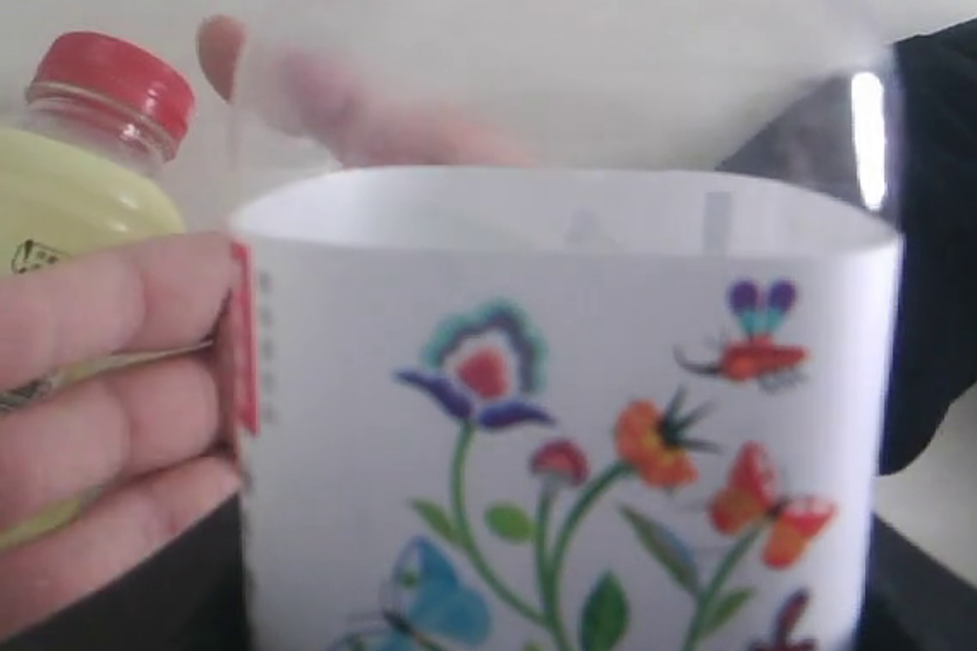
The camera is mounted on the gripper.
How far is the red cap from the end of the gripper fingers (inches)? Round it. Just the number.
8
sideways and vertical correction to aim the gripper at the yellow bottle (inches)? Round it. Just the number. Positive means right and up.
(-5, +1)
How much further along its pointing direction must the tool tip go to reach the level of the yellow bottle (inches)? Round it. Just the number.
5
